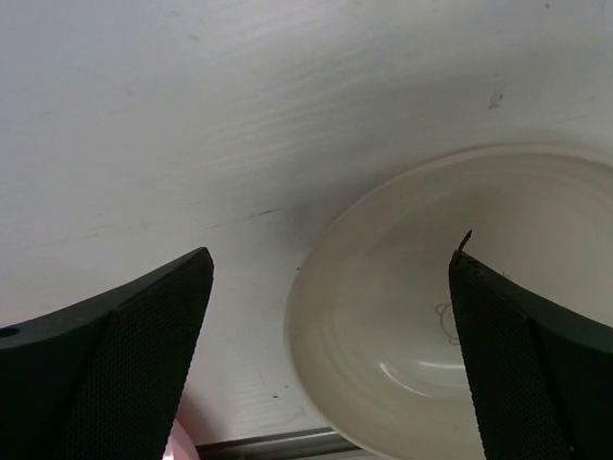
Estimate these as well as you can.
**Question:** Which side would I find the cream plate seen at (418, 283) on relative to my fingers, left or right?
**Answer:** Right.

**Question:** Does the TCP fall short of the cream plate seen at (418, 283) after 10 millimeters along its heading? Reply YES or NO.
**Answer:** YES.

